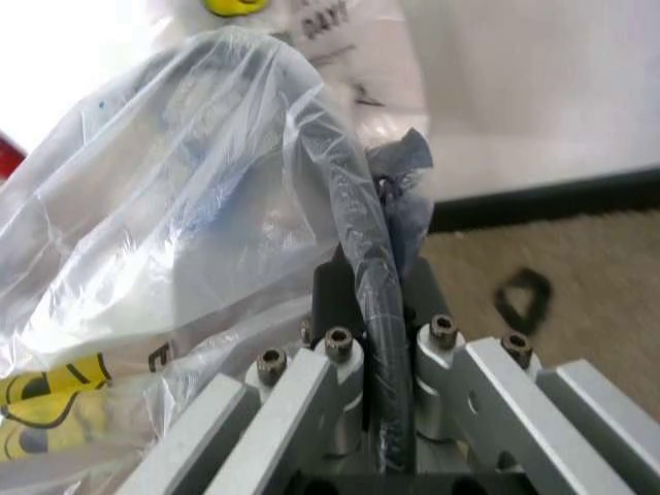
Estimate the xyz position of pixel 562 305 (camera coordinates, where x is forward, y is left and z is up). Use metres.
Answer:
(0.386, -0.277, -0.049)

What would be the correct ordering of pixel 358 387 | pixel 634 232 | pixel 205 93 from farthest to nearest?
pixel 634 232 → pixel 205 93 → pixel 358 387

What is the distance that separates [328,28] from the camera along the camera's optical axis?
0.297 metres

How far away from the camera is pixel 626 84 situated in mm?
300

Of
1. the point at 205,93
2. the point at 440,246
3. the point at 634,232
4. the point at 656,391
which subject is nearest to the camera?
the point at 205,93

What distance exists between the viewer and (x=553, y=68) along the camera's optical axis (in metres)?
0.311

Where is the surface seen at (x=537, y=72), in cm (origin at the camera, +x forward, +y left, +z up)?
(31.7, -20.4, 12.8)

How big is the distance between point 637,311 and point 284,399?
43.7cm

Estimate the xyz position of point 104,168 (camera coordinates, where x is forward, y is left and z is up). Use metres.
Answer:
(0.159, 0.106, 0.029)

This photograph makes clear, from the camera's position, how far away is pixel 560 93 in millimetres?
323

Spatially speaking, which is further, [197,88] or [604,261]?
[604,261]

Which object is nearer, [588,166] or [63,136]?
[63,136]

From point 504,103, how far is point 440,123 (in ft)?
0.216

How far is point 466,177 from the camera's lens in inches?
16.80

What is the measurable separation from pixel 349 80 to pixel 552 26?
182mm

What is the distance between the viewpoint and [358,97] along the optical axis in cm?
33.7

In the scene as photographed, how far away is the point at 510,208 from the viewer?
43.6cm

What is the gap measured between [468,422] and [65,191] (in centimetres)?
19.0

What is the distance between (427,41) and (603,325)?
11.68 inches

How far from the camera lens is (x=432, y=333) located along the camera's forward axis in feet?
0.299

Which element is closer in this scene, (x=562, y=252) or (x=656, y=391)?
(x=656, y=391)

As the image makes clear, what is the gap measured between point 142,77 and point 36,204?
0.241 ft

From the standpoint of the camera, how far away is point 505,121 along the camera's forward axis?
0.359m
